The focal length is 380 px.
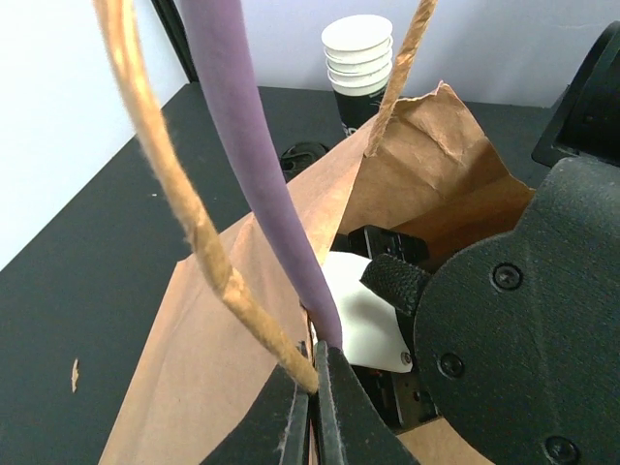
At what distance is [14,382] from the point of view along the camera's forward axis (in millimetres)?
443

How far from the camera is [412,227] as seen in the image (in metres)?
0.23

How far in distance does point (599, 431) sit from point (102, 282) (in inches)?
21.94

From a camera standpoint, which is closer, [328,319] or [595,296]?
[595,296]

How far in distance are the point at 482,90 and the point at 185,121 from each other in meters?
0.54

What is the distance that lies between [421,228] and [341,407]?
18.3cm

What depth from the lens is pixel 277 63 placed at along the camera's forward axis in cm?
76.0

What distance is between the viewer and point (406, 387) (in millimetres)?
177

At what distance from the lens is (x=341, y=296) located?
0.16 metres

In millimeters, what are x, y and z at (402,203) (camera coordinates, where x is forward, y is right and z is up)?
(221, 53, 18)

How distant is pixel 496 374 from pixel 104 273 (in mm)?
546

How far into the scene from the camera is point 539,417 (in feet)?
0.27

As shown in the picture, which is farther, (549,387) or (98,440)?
(98,440)

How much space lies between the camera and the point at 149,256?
527 millimetres

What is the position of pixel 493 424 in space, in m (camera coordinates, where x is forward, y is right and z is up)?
(0.089, 0.043, -0.045)

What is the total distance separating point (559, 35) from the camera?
1.738 feet
